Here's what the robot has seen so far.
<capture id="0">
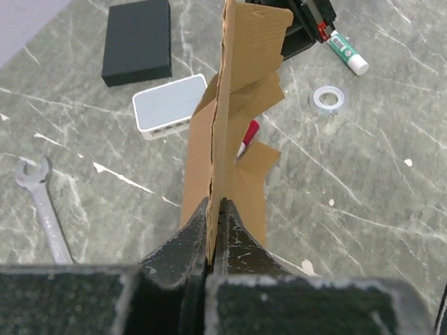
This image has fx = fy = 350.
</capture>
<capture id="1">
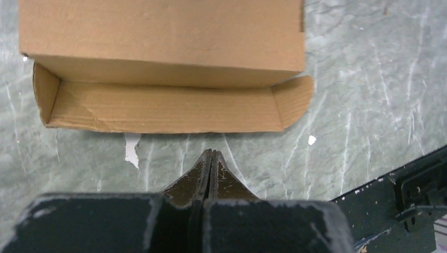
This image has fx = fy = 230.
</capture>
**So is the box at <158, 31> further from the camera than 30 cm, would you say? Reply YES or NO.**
NO

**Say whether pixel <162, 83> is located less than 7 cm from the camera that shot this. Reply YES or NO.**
NO

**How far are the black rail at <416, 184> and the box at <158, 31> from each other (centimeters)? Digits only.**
33.5

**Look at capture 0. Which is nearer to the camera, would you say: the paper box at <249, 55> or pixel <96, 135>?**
paper box at <249, 55>

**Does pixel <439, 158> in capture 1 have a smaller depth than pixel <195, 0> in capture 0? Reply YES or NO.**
YES

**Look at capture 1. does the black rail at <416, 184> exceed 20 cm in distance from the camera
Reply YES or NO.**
YES

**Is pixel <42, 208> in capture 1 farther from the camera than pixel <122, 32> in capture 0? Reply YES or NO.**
NO

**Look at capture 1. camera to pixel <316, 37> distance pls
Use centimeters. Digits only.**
23.7

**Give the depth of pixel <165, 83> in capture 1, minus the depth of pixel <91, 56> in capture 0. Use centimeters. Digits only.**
-39.1

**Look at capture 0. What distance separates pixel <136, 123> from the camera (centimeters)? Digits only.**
49.4

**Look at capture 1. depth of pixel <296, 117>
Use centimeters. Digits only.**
19.7

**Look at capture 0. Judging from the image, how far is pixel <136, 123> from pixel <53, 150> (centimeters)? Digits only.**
12.0

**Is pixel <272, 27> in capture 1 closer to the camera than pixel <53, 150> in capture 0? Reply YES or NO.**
YES

